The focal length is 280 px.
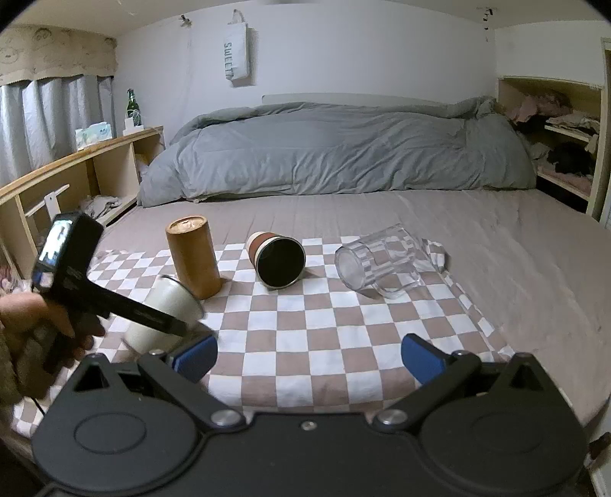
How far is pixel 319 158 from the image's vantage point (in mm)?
1078

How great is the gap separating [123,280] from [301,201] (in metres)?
0.702

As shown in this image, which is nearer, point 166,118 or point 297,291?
point 297,291

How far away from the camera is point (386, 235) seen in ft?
1.449

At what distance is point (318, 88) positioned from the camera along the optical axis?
4.112ft

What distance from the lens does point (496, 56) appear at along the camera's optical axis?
1110 mm

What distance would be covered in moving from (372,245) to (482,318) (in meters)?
0.254

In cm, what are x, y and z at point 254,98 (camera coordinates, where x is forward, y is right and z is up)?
(125.2, -28.7, 84.8)

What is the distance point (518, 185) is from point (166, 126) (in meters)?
1.836

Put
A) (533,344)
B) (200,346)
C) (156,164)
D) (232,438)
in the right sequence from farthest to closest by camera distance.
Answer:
(156,164), (533,344), (200,346), (232,438)

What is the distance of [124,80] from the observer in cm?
108.2

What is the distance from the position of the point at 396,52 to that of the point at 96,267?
1608mm

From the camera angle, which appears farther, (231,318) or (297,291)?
(297,291)

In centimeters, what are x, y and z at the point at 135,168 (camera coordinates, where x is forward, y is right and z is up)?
(105.4, -79.1, 43.3)

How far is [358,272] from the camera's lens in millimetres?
416

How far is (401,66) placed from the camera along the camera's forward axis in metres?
1.197

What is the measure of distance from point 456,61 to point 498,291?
56.43 inches

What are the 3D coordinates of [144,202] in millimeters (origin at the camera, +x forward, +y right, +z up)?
(1017, -693, 261)

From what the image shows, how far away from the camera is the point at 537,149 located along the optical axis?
3.715 ft

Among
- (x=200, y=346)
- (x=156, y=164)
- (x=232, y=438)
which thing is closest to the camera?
(x=232, y=438)

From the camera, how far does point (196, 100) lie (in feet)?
4.004

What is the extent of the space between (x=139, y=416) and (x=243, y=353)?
304mm

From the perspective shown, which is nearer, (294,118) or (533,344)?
(533,344)
